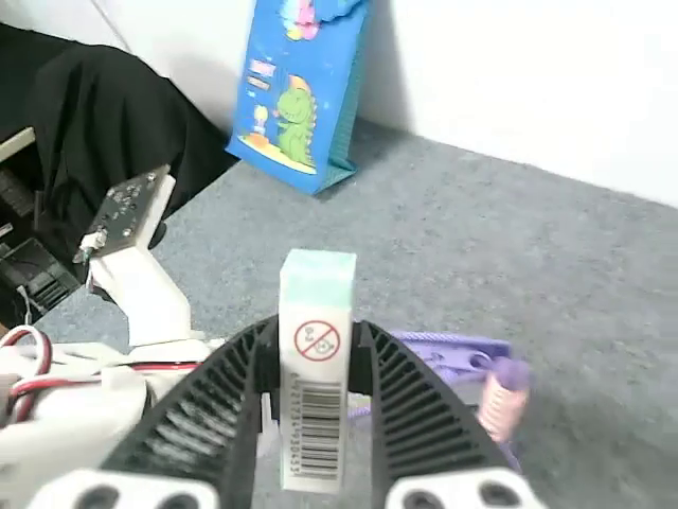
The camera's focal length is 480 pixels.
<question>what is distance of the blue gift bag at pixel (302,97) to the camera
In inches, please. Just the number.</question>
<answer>24.4</answer>
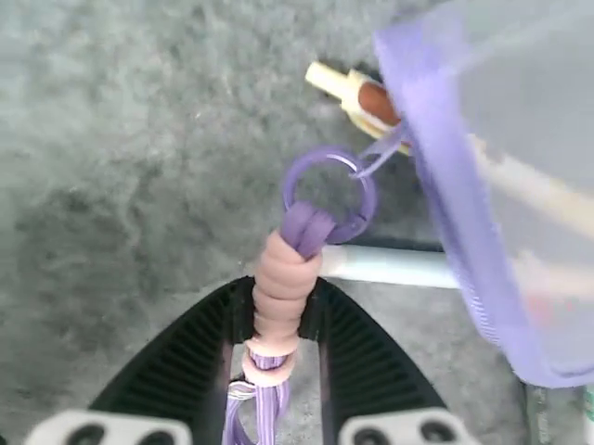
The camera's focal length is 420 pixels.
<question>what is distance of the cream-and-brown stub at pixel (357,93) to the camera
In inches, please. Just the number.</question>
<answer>4.6</answer>
